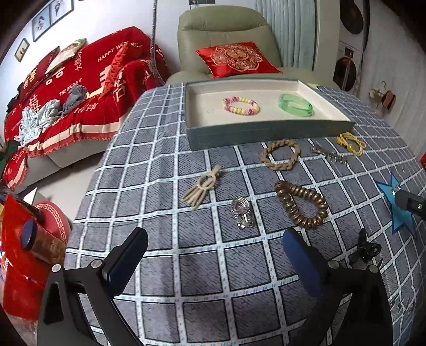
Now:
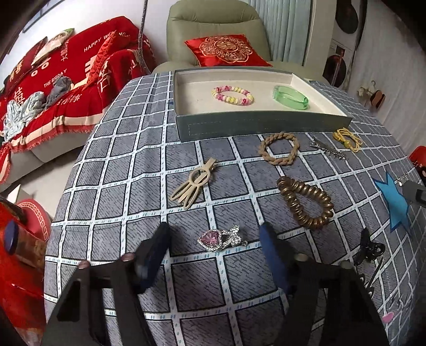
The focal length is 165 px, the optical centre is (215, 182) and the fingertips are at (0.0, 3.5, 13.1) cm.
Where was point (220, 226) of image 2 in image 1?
[223, 223]
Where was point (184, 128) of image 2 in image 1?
[194, 139]
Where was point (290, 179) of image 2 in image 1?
[287, 183]
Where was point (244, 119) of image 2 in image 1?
[249, 128]
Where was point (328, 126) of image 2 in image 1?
[331, 132]
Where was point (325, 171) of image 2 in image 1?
[324, 175]
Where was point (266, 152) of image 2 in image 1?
[267, 159]
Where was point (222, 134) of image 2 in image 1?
[228, 143]
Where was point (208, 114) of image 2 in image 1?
[215, 126]
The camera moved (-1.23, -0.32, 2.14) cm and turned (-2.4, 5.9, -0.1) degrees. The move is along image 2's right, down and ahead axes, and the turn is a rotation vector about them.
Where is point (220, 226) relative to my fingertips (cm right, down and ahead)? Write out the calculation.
Match in image 1: (223, 223)
Lens distortion: small
With the camera's turn undone = (223, 223) rotated by (2.4, -5.9, 0.1) degrees = (206, 216)
Parallax in x = 206 - 220 = -14 px
Pixels from centre = 206 - 215 = -9 px
Depth = (focal length · move right - pixels from centre · move ahead) / parallax = (165 · (-1.23) - (-9) · 2.14) / (-14) = (-202.95 - (-19.26)) / (-14) = -183.69 / (-14) = 13.1 cm
Right of the camera = (x - centre x) · depth / focal length = (220 - 215) · 13.1 / 165 = 0.4 cm
Down from the camera = (y - centre y) · depth / focal length = (226 - 182) · 13.1 / 165 = 3.5 cm
Offset = (right, down, depth) - fingertips = (0.4, 3.5, 13.1) - (0.0, 3.5, 13.1) = (0.4, 0.0, 0.0) cm
Between the fingers? yes
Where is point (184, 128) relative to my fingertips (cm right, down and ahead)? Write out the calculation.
Match in image 1: (194, 139)
Lens distortion: small
With the camera's turn undone = (194, 139) rotated by (2.4, -5.9, 0.1) degrees = (176, 131)
Parallax in x = 176 - 184 = -8 px, too small to triangulate
Estimated depth ≈ 16.9 cm
Right of the camera ≈ -3.2 cm
Down from the camera ≈ -5.8 cm
Offset = (right, down, depth) - fingertips = (-3.2, -5.8, 16.9) - (0.0, 3.5, 13.1) = (-3.2, -9.3, 3.8) cm
Between the fingers? no
